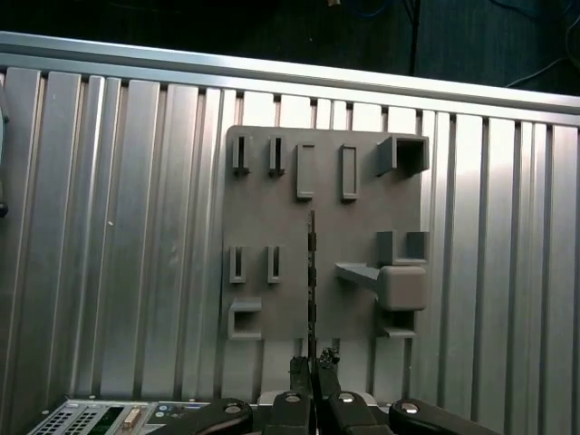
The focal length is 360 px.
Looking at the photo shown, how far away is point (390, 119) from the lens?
0.390m

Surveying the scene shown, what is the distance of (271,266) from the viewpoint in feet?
1.125

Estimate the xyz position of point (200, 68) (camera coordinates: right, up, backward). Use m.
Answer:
(-0.092, 0.160, -0.372)

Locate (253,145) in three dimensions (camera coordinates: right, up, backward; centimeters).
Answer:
(-3.6, 7.9, -36.7)

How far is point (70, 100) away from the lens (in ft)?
1.174

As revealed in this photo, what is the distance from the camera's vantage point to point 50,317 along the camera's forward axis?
1.140ft

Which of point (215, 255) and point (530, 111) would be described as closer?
point (215, 255)

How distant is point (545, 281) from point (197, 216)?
39.0cm

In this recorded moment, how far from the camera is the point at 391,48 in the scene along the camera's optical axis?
120.1 centimetres

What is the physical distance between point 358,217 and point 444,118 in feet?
0.497

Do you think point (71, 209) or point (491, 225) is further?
point (491, 225)

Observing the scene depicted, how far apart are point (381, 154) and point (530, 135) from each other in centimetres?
18.9

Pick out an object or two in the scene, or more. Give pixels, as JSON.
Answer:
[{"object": "ram", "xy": [312, 264]}]

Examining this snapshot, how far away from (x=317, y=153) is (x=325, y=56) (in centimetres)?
93.5

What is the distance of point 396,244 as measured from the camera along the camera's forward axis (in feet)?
1.225

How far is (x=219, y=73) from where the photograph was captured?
1.233 ft

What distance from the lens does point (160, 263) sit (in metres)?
0.359
